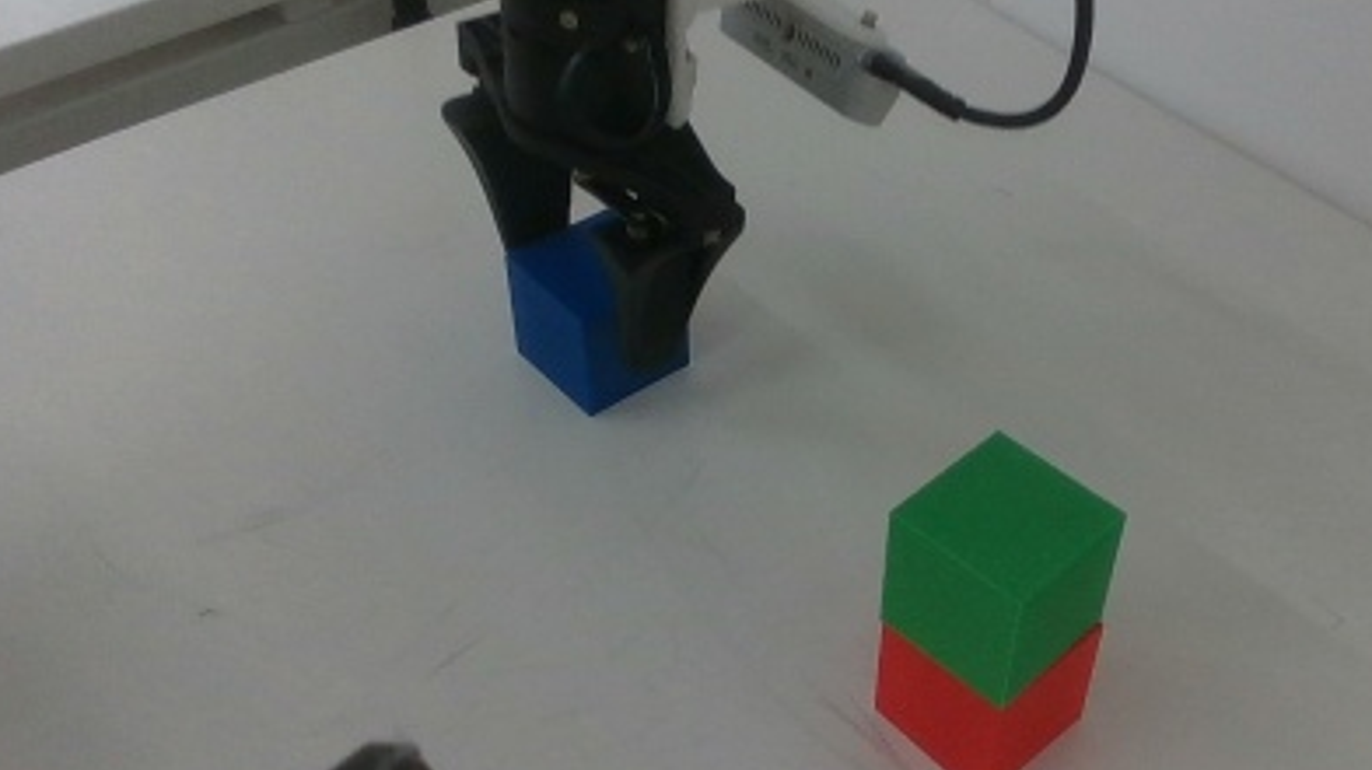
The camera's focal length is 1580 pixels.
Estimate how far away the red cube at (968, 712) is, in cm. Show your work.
Real span ≈ 6.6 cm
Edge pixels: (880, 712), (1079, 712)
Span in pixels = 1079 - 880 = 199 px
Depth = focal length * real span / span in pixels = 1580 * 6.6 / 199 = 52.4 cm
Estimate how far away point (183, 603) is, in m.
0.551
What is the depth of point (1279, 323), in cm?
69.4
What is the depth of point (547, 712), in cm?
52.9
